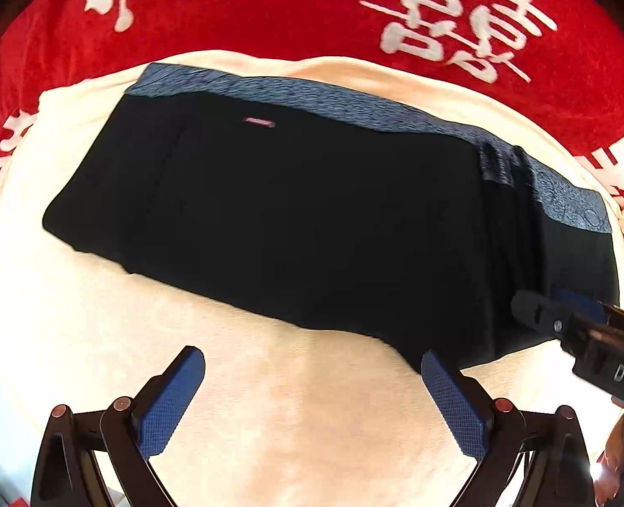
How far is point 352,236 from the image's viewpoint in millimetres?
223

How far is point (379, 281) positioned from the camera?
21.6cm

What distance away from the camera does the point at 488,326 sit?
7.90 inches

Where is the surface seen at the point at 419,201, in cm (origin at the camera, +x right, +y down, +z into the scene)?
(10.2, -5.1, 23.0)

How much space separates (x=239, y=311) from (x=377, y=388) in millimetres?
139

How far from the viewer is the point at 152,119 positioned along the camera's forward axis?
0.833 feet

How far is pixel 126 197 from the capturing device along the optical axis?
0.23m

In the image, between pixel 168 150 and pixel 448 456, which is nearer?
pixel 448 456

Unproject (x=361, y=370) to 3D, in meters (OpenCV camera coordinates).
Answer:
(0.043, 0.100, 0.207)

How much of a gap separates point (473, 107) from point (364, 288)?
0.29 meters

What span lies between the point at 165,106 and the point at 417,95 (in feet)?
1.05

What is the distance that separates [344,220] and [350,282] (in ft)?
0.18

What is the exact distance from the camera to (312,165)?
9.28 inches

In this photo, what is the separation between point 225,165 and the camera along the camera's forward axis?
0.775ft

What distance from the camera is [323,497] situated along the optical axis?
0.17m

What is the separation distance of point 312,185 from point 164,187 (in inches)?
5.94

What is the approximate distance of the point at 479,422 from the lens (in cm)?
5.7

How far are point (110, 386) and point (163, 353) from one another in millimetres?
95

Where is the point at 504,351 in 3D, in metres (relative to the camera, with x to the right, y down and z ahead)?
(0.198, 0.096, 0.199)
